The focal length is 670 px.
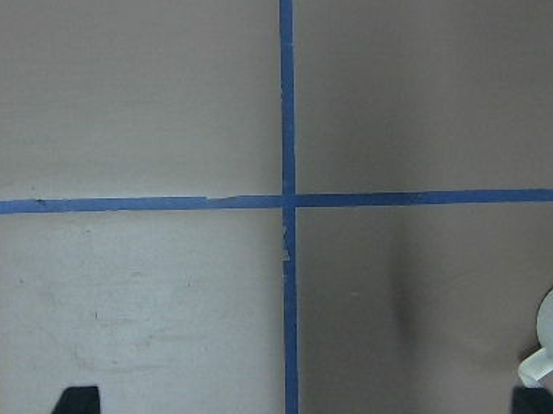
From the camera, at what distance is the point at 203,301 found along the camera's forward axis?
1.736 feet

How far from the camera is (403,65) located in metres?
0.517

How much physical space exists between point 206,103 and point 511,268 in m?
0.272

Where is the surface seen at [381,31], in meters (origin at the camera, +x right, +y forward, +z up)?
(0.081, 0.513, 0.136)

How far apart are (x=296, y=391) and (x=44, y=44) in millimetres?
335

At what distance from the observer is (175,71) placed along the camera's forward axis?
0.510 meters

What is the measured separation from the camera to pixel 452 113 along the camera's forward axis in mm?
522

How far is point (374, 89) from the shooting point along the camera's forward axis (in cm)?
51.8

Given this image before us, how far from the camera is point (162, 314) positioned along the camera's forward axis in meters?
0.529

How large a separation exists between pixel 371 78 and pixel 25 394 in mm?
367

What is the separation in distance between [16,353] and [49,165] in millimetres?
150

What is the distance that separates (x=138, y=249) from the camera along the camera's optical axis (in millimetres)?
523

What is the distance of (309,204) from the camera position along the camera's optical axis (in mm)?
525

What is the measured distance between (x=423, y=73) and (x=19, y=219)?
0.334m

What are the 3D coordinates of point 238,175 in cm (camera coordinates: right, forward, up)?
(-3.0, 52.0, 2.4)

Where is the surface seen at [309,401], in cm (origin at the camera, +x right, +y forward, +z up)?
(2.5, 54.1, -15.3)

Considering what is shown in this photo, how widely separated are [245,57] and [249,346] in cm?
22.6

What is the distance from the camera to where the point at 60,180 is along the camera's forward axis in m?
0.515
